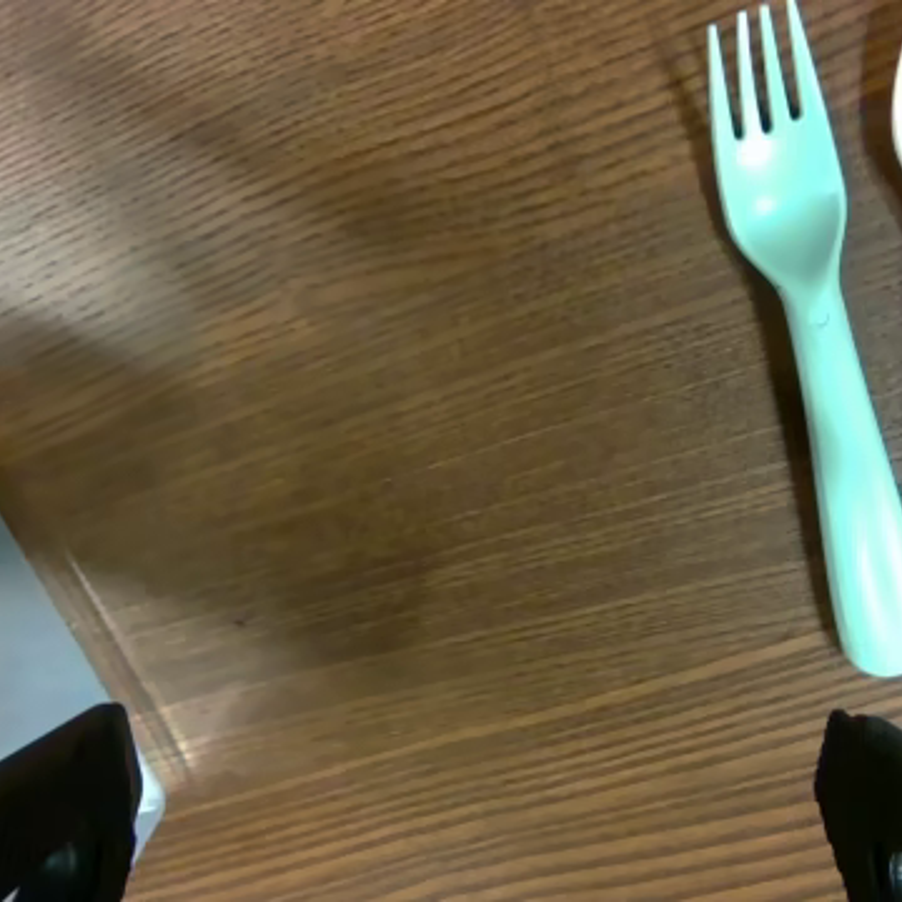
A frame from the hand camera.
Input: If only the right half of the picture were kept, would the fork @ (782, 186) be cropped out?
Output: No.
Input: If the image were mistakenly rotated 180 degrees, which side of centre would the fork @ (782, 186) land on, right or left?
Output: Left.
